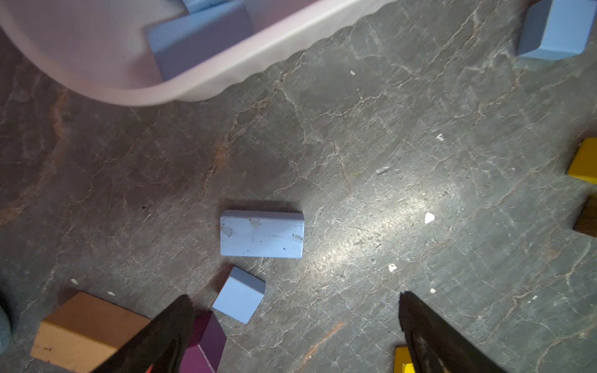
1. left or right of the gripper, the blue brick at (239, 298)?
left
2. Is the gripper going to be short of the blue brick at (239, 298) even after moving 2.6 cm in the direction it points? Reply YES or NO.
YES
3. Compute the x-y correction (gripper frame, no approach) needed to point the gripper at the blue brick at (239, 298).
left 4.3 cm; down 5.7 cm
